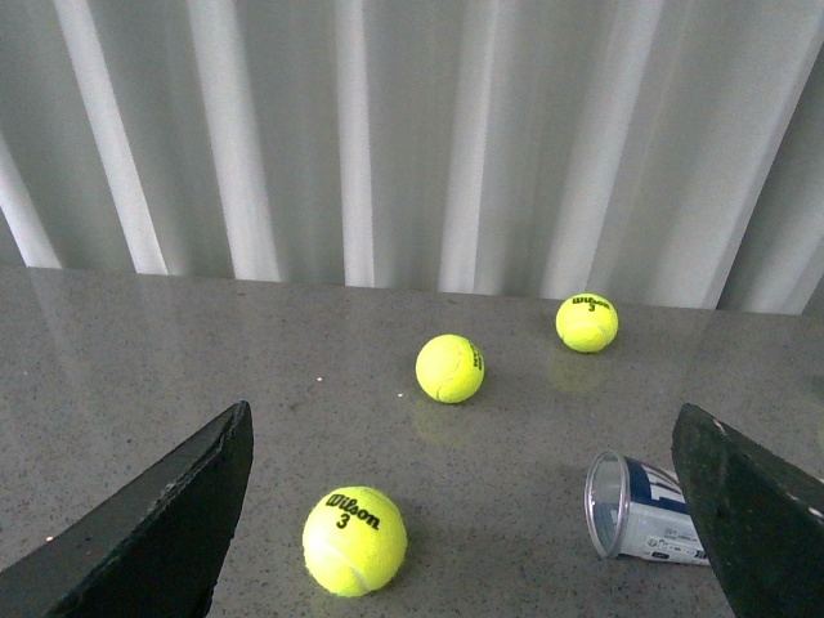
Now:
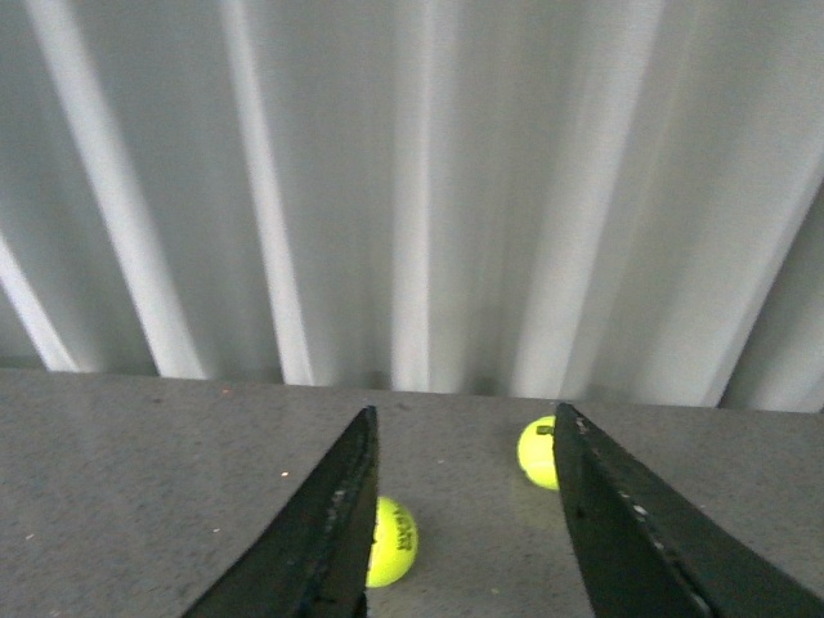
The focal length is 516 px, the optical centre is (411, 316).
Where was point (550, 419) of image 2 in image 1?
[581, 297]
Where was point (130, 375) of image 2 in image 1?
[212, 278]
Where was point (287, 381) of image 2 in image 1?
[349, 283]
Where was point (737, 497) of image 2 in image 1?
[734, 363]
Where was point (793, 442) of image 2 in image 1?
[779, 331]
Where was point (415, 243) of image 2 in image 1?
[472, 147]
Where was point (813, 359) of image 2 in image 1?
[794, 253]
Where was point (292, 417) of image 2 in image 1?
[359, 306]
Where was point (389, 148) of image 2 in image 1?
[456, 64]
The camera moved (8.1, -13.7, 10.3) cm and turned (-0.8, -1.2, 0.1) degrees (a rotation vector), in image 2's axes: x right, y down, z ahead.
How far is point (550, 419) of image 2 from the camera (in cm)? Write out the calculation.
Match in image 1: (581, 297)
Lens distortion: small
Without the rotation = (581, 297) rotated by (0.8, 1.2, -0.1) degrees = (593, 289)
Disparity in y = 289 - 419 = -130 px
Pixels from centre = 289 - 316 = -27 px
Depth = (focal length * move down - pixels from centre * move ahead) / disparity = (516 * (-13.7) - (-27) * 10.3) / (-130) = (-7069.2 - (-278.1)) / (-130) = -6791.1 / (-130) = 52.2 cm
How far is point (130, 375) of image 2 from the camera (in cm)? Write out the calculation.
Match in image 1: (212, 278)
Lens distortion: small
Without the rotation = (212, 278) rotated by (0.8, 1.2, -0.1) degrees = (224, 271)
Disparity in y = 271 - 375 = -104 px
Pixels from centre = 271 - 316 = -45 px
Depth = (focal length * move down - pixels from centre * move ahead) / disparity = (516 * (-13.7) - (-45) * 10.3) / (-104) = (-7069.2 - (-463.5)) / (-104) = -6605.7 / (-104) = 63.5 cm
